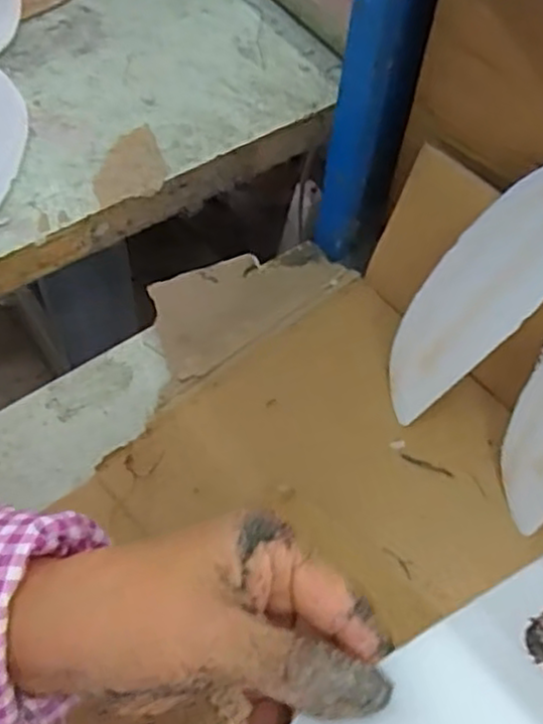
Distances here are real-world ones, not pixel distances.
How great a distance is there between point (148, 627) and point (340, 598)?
0.06 meters

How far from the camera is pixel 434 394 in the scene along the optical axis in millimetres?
506

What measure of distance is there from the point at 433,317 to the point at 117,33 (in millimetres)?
401

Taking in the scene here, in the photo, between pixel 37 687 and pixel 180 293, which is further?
pixel 180 293

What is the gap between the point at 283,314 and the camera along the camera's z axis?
1.871 feet

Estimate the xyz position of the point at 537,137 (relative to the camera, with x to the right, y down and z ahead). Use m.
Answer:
(0.161, -0.135, 0.454)

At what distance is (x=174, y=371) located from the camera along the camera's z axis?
21.30 inches

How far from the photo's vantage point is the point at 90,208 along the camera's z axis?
560 millimetres

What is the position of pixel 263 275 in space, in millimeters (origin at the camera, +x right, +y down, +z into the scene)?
(-6, -66, 576)

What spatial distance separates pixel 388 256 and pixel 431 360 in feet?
0.35

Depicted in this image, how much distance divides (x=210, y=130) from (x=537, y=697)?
1.673 ft

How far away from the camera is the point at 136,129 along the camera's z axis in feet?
1.98

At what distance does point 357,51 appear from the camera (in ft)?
1.55

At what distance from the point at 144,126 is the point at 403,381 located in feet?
0.97

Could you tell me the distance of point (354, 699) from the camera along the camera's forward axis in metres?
0.22

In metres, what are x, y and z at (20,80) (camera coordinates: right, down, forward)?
(-0.214, -0.239, 0.640)

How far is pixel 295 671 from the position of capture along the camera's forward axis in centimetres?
22.5

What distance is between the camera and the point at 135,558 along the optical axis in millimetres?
244

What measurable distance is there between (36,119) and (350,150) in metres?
0.26

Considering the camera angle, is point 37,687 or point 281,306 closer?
point 37,687
